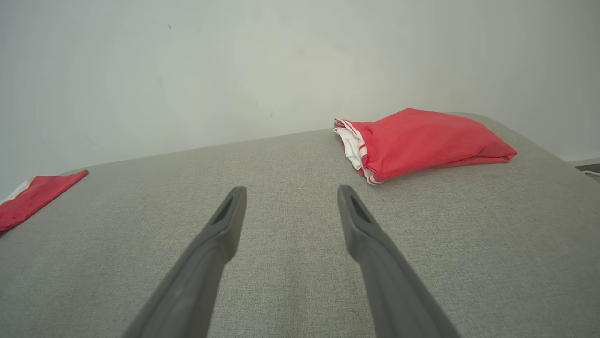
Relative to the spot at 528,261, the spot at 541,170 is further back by 3 inches.
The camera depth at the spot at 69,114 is 25 inches.
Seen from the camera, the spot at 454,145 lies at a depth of 11 inches.
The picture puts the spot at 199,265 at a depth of 3 inches.
